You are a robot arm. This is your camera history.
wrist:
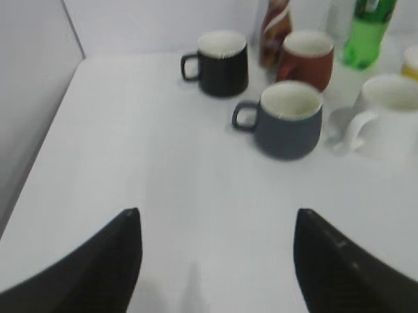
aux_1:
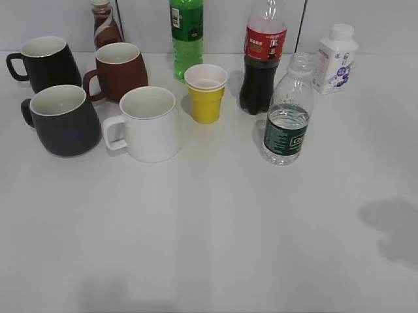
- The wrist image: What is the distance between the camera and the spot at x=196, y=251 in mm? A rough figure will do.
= 361
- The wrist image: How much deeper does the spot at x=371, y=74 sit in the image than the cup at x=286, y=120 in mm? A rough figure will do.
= 190
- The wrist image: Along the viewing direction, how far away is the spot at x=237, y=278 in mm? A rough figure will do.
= 338
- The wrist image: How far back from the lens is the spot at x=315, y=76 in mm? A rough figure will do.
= 505
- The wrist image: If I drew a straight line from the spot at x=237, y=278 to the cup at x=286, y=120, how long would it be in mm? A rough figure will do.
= 189
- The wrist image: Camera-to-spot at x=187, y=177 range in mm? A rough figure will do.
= 436
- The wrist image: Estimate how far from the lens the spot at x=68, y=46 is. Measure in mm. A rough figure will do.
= 626
